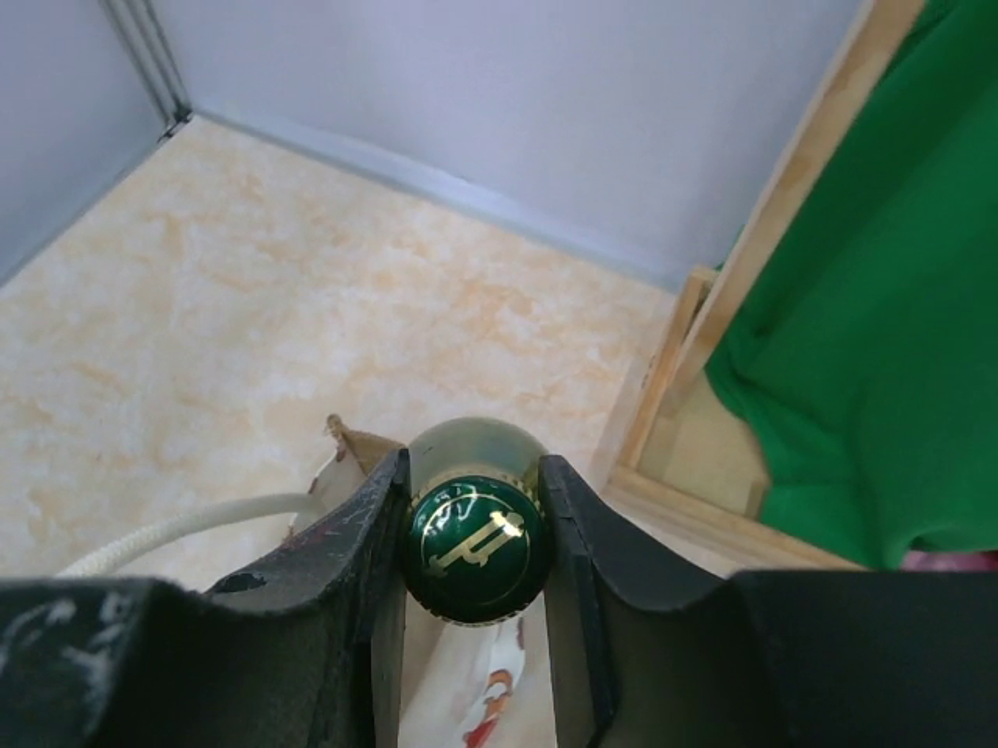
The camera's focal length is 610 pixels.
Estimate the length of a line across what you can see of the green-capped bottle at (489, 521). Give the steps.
Physical size ≈ 2.3 cm
Endpoints: (407, 521), (546, 521)
Apparent size = 546 - 407 = 139 px
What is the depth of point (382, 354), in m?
0.57
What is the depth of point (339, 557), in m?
0.08
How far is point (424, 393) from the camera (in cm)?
55.0
